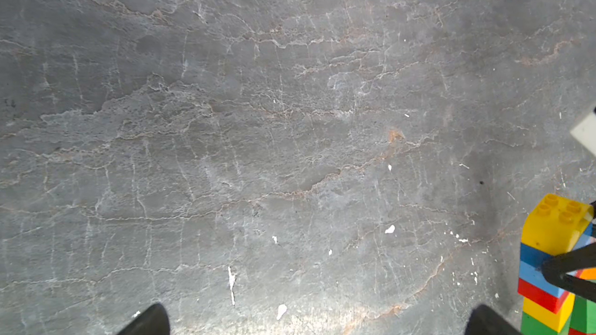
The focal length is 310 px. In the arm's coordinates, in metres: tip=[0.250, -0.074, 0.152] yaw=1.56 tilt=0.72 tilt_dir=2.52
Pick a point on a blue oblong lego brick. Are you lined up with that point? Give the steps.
Blue oblong lego brick: at (531, 273)
Going straight down, the gripper lands at: (230, 235)
Offset right in the picture ≈ 0.239 m
Offset up in the picture ≈ -0.039 m
Picture right, in the arm's axes = (cos(yaw), sin(yaw)) = (cos(1.56), sin(1.56)) = (0.011, 1.000)
Picture up, in the arm's axes = (-sin(yaw), cos(yaw)) = (-1.000, 0.011)
Move = offset right · picture right + offset up · picture up = 0.239 · (0.011, 1.000) + (-0.039) · (-1.000, 0.011) = (0.042, 0.239) m
Goal = tip + move = (0.250, -0.074) + (0.042, 0.239) = (0.292, 0.165) m
Length of the move = √(0.042² + 0.239²) = 0.243 m
Lined up (within 0.02 m)? 0.243 ≥ 0.02, so no
